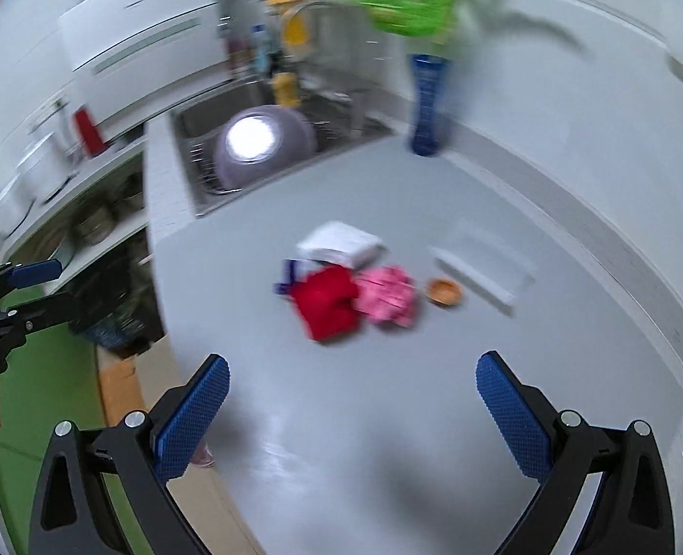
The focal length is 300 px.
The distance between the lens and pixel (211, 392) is 9 cm.
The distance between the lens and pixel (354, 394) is 26 cm.
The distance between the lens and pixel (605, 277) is 30 cm.
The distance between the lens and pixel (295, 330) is 31 cm.
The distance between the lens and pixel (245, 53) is 87 cm.
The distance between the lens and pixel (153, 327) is 119 cm.
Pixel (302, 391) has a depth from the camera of 27 cm.
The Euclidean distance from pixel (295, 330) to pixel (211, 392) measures 22 cm.
